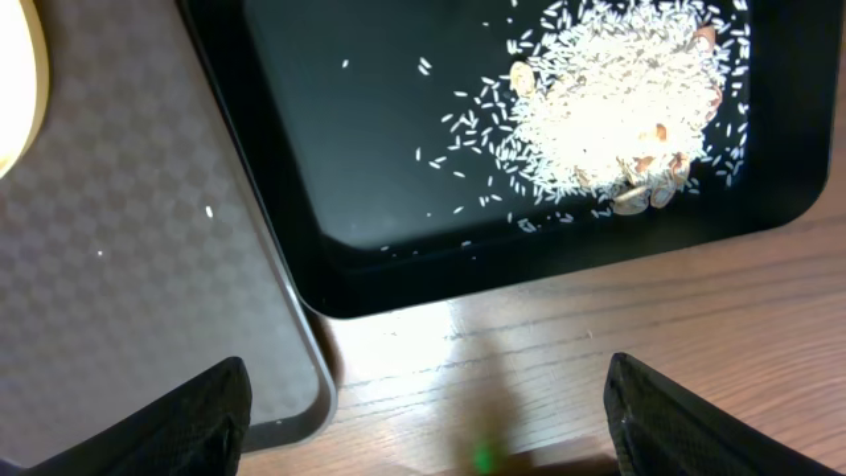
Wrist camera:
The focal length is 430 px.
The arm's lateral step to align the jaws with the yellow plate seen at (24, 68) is 8.1 inches left.
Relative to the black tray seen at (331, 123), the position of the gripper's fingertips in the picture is lower.
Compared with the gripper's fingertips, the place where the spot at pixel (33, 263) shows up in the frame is higher.
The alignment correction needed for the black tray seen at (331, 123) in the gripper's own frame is 2.0 inches left and 1.1 inches up.
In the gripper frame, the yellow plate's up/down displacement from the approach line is 2.3 inches up.
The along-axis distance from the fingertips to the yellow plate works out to 6.4 inches.
